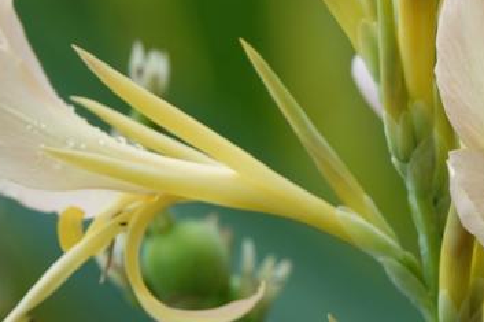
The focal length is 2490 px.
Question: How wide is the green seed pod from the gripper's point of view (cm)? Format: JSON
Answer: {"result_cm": 2.1}

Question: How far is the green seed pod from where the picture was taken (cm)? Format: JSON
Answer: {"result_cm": 59.1}

